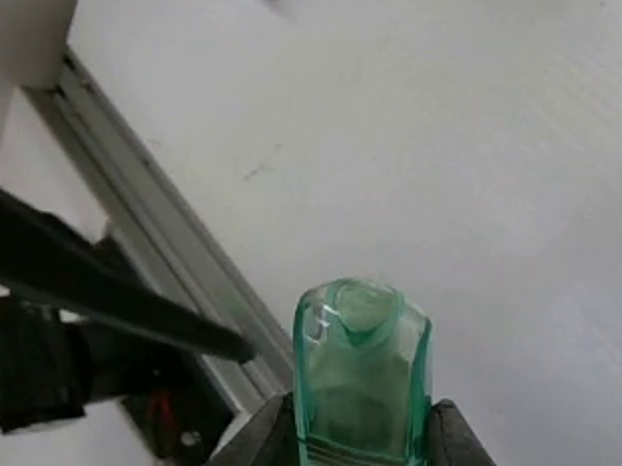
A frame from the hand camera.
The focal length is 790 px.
**Depth of pixel (533, 66) from the viewer in cm?**
36.0

**Please report the distance between the lens and pixel (335, 303). Measure in cm.**
11.9

**Which is closest to the camera between pixel (56, 178) and pixel (347, 180)?**
pixel (347, 180)

**What's the distance to pixel (100, 353) from the camera position in cm?**
55.1

